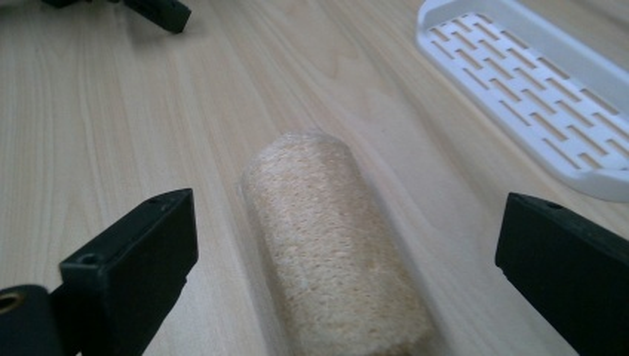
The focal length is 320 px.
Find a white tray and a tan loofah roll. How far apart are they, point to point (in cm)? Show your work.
White tray: at (551, 91), depth ≈ 18.4 cm
Tan loofah roll: at (355, 313), depth ≈ 9.0 cm
Difference across the image ≈ 15.3 cm
Depth difference = 18.4 - 9.0 = 9.4 cm
Straight-line distance = sqrt(difference across the image^2 + depth difference^2) = sqrt(15.3^2 + 9.4^2) = 18.0 cm
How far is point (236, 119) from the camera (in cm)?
19.7
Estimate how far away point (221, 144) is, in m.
0.188
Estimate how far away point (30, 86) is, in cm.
23.5
